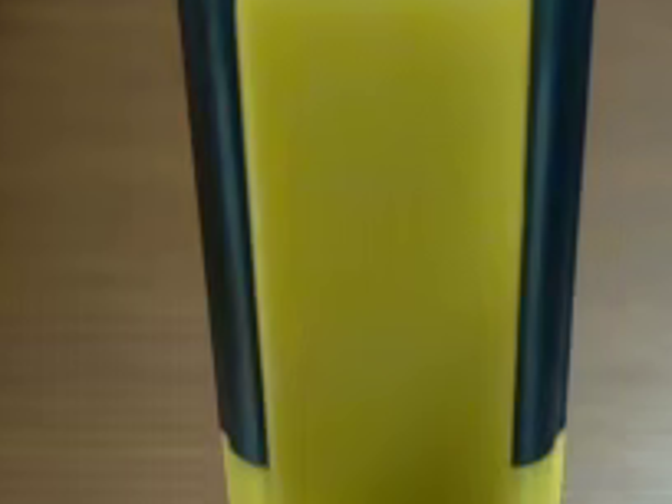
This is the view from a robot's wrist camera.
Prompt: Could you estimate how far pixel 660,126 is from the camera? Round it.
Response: About 23 cm.

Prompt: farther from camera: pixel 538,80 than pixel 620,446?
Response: No.

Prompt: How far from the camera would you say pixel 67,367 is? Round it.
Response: About 26 cm.

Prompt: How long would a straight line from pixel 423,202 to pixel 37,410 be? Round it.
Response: About 22 cm.

